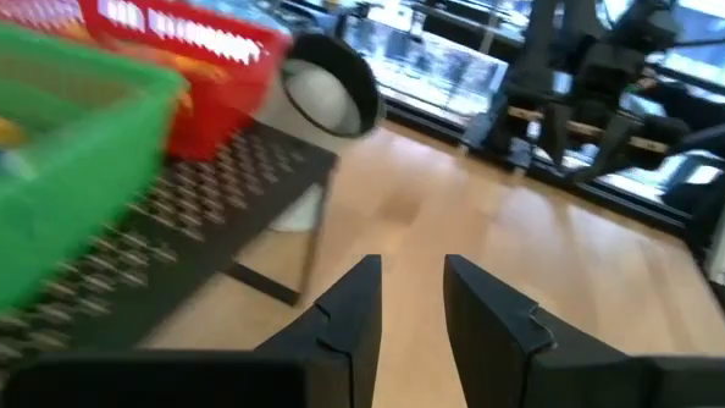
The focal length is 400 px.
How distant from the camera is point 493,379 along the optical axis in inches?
2.79

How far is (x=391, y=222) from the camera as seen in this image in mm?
484

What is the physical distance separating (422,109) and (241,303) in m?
0.56

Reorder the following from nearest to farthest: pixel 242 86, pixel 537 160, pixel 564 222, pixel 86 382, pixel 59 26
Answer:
pixel 86 382, pixel 242 86, pixel 59 26, pixel 564 222, pixel 537 160

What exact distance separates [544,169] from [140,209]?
0.66 meters

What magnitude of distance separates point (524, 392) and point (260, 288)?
322mm

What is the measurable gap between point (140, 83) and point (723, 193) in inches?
31.32

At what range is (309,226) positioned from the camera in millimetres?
437

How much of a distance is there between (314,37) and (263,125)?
0.455ft

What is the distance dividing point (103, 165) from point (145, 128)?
25mm

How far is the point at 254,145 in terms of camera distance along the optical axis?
9.98 inches

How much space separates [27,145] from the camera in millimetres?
182

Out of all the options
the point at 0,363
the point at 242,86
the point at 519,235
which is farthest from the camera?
the point at 519,235

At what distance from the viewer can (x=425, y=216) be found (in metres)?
0.51

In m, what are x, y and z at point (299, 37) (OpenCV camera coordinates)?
(-0.057, -0.152, 0.360)

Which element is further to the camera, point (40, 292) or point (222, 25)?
point (222, 25)

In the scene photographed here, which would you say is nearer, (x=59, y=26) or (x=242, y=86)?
(x=242, y=86)

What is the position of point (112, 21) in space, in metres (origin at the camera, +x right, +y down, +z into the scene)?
(-0.174, -0.127, 0.278)

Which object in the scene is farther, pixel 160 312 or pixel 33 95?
pixel 33 95

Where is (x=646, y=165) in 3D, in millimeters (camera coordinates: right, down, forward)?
(321, -44, 433)

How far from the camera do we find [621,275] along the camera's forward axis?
1.683 ft

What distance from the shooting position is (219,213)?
0.20 meters

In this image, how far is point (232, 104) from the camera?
0.749ft
